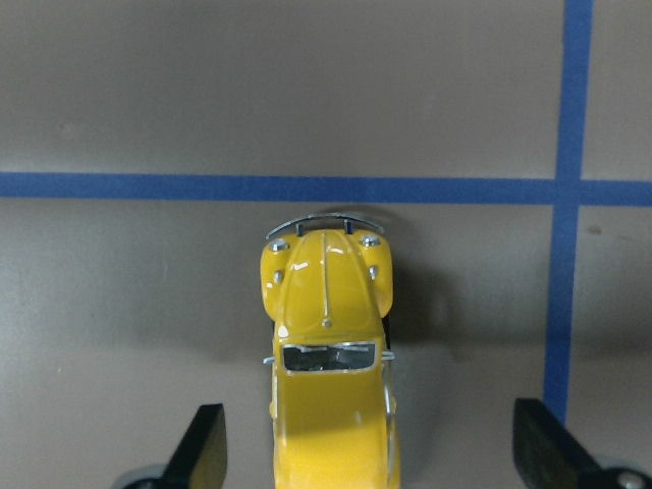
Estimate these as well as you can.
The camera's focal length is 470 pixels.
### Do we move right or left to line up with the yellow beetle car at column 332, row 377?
That's left.

